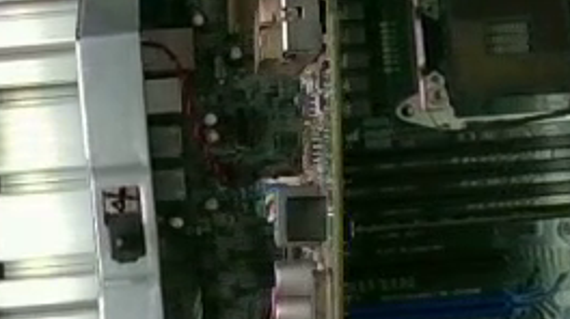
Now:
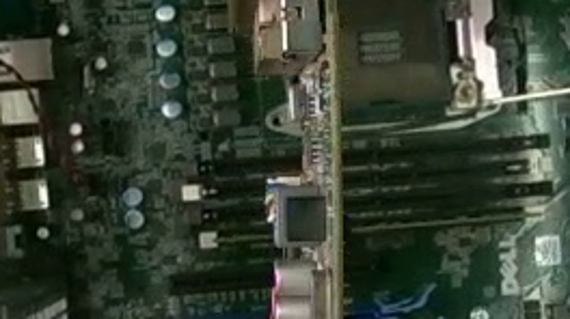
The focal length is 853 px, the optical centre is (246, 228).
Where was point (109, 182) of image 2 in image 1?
[239, 172]
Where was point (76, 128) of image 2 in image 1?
[211, 118]
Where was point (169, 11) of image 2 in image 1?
hidden
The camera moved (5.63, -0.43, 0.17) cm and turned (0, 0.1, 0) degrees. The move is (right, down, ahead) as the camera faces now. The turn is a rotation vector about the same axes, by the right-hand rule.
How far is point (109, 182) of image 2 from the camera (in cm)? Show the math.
Match in image 1: (239, 172)
Lens distortion: small
With the camera's turn undone = (239, 172) rotated by (0, -0.1, 0) degrees = (238, 172)
Shift in x = 238 - 109 = 129 px
Pixels from centre = 238 - 246 = -8 px
Depth = (focal length * move right - pixels from centre * move ahead) / shift = (853 * 5.63 - (-8) * 0.17) / 129 = (4802.39 - (-1.36)) / 129 = 4803.75 / 129 = 37.2 cm
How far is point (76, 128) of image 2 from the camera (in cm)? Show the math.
Match in image 1: (211, 118)
Lens distortion: small
With the camera's turn undone = (211, 118) rotated by (0, -0.1, 0) degrees = (210, 118)
Shift in x = 210 - 76 = 134 px
Pixels from centre = 210 - 246 = -36 px
Depth = (focal length * move right - pixels from centre * move ahead) / shift = (853 * 5.63 - (-36) * 0.17) / 134 = (4802.39 - (-6.12)) / 134 = 4808.51 / 134 = 35.9 cm
